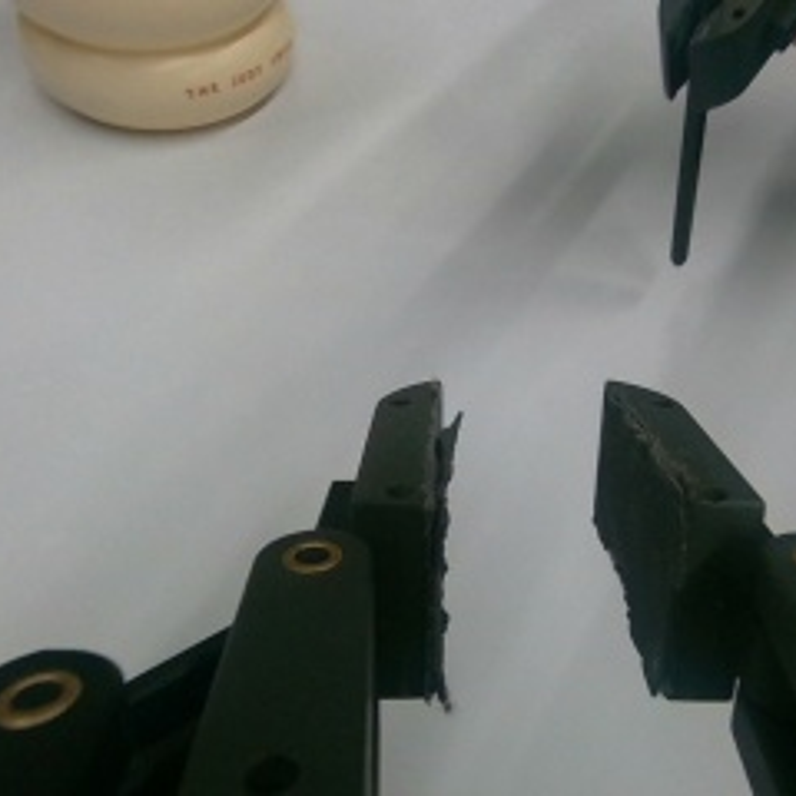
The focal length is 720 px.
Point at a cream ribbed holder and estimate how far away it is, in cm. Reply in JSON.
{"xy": [154, 64], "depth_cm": 25.3}
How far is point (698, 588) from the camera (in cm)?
7.7
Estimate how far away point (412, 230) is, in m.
0.266
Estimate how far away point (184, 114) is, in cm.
26.9
